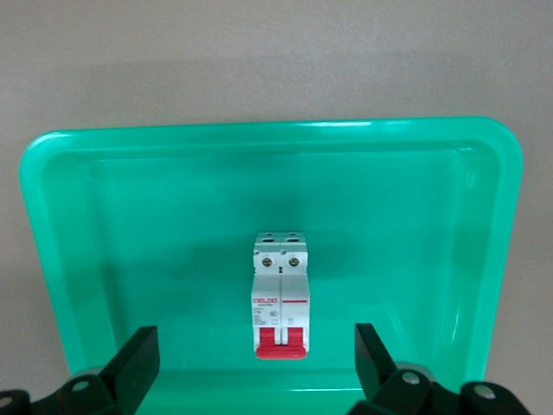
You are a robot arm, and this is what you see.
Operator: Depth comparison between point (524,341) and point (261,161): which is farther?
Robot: Point (524,341)
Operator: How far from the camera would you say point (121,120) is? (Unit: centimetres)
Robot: 23.6 cm
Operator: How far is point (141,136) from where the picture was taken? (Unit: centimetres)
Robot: 20.8 cm
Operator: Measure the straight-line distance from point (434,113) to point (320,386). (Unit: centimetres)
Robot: 24.7 cm
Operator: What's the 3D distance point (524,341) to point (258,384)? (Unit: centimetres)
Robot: 23.4 cm
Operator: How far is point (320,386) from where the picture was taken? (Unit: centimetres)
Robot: 30.0 cm
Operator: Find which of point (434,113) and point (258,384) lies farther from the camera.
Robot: Point (258,384)
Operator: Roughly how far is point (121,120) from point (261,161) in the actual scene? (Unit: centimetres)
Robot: 10.3 cm
